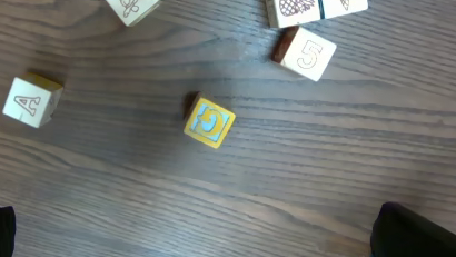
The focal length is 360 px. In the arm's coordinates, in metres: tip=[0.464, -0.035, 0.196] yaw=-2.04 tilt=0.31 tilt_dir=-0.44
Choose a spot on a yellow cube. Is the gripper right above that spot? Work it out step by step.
Yellow cube: at (211, 118)
Going straight down, the gripper lands at: (180, 100)
Gap right in the image ≈ 0.023 m
Gap up in the image ≈ -0.008 m
Image right, in the arm's axes = (cos(yaw), sin(yaw)) = (cos(-2.04), sin(-2.04)) = (-0.452, -0.892)
Image up, in the arm's axes = (-sin(yaw), cos(yaw)) = (0.892, -0.452)
Move = gap right × image right + gap up × image up = 0.023 × (-0.452, -0.892) + (-0.008) × (0.892, -0.452) = (-0.018, -0.017) m
Target = tip + move = (0.464, -0.035) + (-0.018, -0.017) = (0.446, -0.052) m
Length of the move = √((-0.018)² + (-0.017)²) = 0.025 m
Lined up (within 0.02 m)? 0.025 ≥ 0.02, so no
